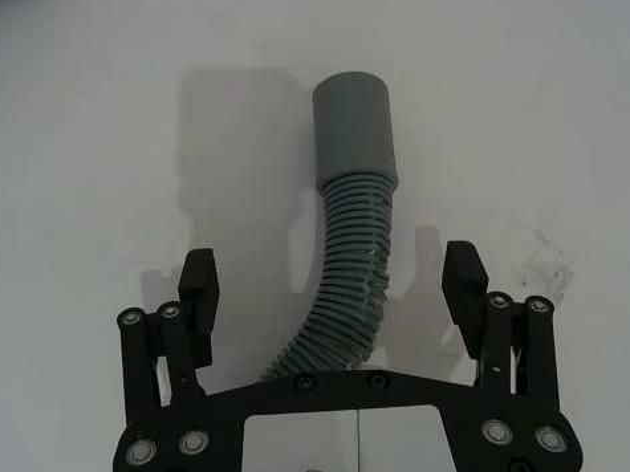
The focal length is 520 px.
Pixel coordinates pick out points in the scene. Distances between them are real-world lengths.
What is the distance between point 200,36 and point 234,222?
8.5 cm

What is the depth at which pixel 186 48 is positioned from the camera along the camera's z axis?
218mm

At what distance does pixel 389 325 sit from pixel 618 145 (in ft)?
0.404

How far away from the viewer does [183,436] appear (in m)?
0.109

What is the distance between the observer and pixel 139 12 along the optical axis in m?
0.221

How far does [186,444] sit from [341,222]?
0.264 ft

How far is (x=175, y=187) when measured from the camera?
20.3cm

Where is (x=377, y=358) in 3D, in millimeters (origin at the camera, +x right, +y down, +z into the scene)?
(22, 43, 186)

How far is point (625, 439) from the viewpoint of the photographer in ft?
0.597

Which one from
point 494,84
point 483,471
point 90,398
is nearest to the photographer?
point 483,471

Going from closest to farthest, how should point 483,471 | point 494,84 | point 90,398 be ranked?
point 483,471, point 90,398, point 494,84

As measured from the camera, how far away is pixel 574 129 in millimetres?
214

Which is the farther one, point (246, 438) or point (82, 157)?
point (82, 157)

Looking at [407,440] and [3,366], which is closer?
[407,440]

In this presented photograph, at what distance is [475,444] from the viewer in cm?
10.6

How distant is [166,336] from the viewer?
14.7 cm

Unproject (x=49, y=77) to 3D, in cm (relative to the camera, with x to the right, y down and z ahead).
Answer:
(-11.1, -6.6, 21.2)

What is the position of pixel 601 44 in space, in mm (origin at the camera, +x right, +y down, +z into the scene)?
(126, -85, 225)

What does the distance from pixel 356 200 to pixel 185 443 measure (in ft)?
0.283

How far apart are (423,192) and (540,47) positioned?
0.291 feet

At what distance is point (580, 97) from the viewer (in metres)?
0.218

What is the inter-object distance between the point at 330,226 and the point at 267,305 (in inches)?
1.75

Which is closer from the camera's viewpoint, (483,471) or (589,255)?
(483,471)
